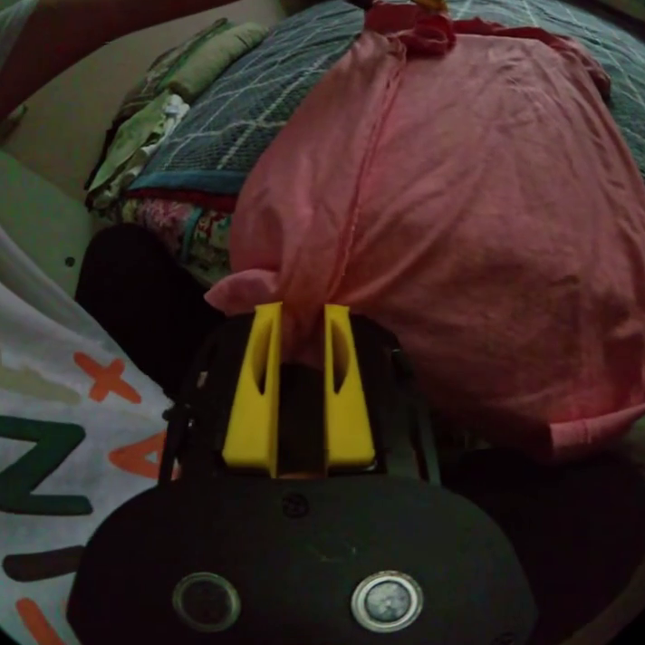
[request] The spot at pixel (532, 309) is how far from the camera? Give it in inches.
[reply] I'd estimate 4.8 in.
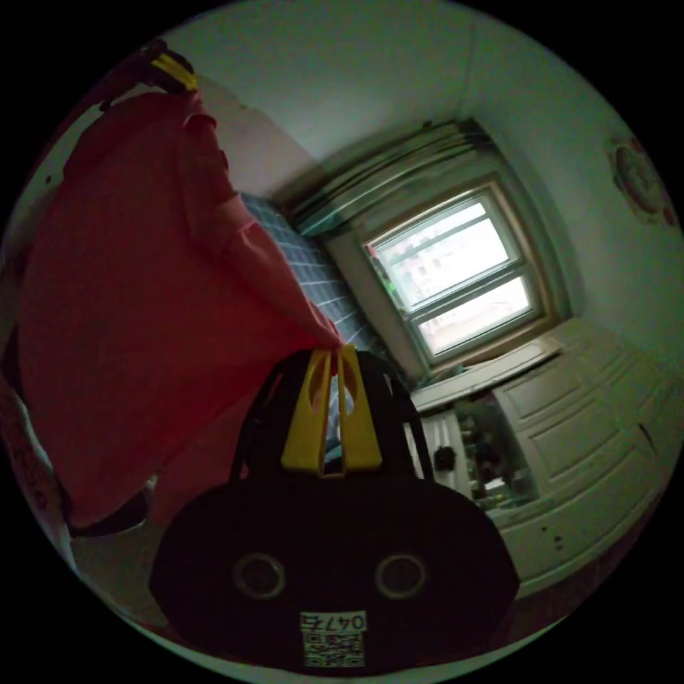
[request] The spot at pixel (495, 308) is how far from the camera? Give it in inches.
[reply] I'd estimate 70.8 in.
